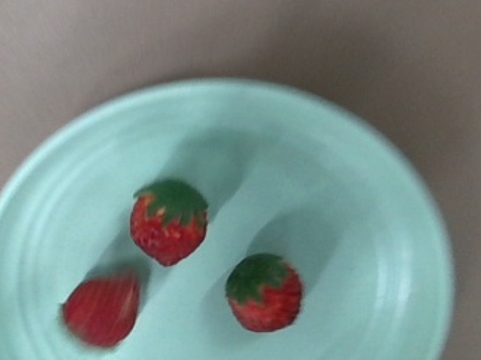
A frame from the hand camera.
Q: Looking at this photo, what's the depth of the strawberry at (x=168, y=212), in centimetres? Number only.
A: 21.5
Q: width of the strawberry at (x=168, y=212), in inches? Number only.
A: 1.2
